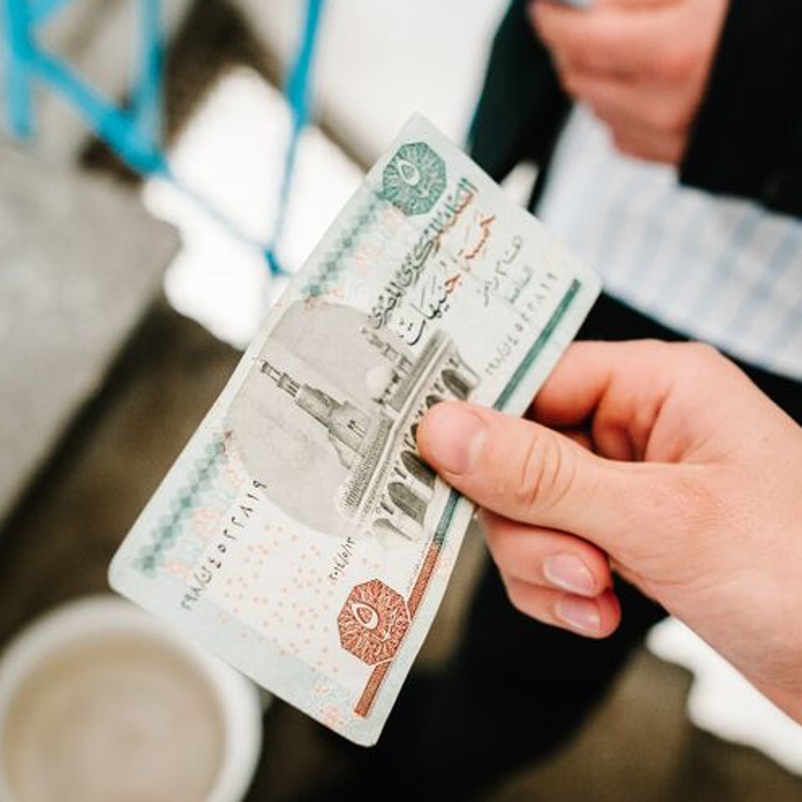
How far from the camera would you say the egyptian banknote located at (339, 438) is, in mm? Maybe 342 millimeters.
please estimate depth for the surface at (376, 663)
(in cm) Roughly 34.9 centimeters.
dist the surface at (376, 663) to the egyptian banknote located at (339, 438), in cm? Estimated: 5.8 centimeters.
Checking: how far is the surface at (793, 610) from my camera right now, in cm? The surface at (793, 610) sits about 34.4 centimeters away.
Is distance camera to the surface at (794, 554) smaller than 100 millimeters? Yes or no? no
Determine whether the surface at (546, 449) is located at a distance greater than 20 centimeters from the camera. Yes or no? yes
